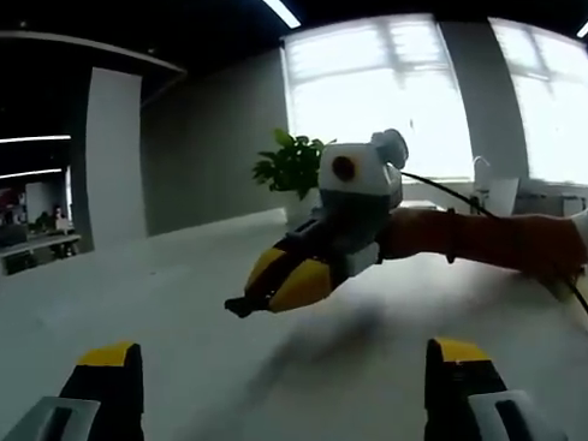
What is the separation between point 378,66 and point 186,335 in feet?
8.515

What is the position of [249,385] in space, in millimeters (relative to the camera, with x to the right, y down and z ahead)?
(-30, 116, 152)

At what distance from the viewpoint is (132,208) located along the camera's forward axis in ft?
8.133

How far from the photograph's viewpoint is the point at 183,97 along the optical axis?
2.924 m

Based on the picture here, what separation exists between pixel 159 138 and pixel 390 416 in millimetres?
3900

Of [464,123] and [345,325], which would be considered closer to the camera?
[345,325]

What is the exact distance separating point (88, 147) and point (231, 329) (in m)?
2.778

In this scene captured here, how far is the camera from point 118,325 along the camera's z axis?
227 mm

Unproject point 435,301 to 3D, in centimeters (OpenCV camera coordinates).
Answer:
(16.2, 8.9, 24.6)

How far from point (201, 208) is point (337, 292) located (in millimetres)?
3004

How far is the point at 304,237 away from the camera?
0.229m

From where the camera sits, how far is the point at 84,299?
0.290m

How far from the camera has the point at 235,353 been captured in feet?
0.628

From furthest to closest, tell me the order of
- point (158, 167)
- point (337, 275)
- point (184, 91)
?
point (158, 167)
point (184, 91)
point (337, 275)

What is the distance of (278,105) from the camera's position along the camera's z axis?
8.130ft

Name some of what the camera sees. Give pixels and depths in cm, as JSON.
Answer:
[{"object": "potted plant", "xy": [287, 167], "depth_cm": 92.5}]

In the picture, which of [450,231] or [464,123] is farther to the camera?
[464,123]

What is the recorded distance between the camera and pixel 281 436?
4.08 inches
